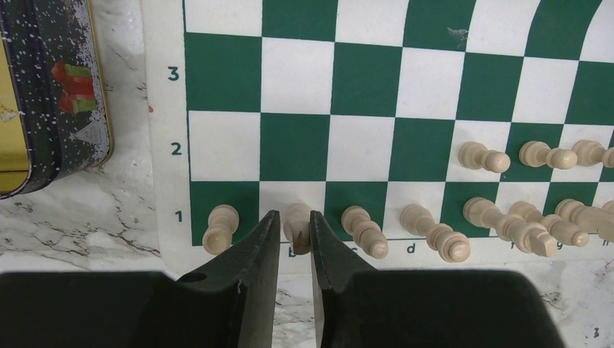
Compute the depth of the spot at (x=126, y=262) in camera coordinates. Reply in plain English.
From where the picture was taken, the spot at (x=126, y=262) is about 6.9 in away.
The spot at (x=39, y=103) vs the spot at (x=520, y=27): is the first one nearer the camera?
Yes.
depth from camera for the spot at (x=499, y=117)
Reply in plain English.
The distance from the camera to the spot at (x=499, y=117) comes out to 7.3 in.
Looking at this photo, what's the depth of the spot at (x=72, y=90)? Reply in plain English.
Looking through the camera, the spot at (x=72, y=90) is about 4.9 in away.
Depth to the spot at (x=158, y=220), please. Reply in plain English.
The spot at (x=158, y=220) lies at roughly 6.7 in from the camera.
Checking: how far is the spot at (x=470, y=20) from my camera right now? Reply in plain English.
The range from the camera to the spot at (x=470, y=20) is 6.6 in.
